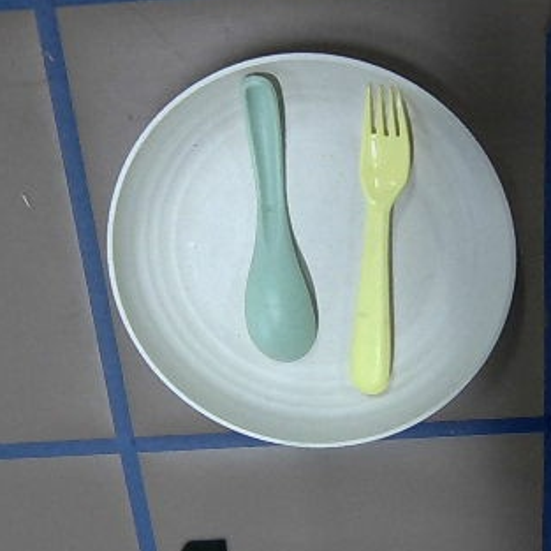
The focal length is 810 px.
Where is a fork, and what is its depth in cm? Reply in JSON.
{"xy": [386, 136], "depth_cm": 39.7}
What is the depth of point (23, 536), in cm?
48.1
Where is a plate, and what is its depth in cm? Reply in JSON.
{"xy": [183, 203], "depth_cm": 41.4}
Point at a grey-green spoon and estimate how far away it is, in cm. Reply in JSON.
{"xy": [280, 317], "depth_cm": 42.4}
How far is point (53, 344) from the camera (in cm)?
44.2
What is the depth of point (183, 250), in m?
0.424
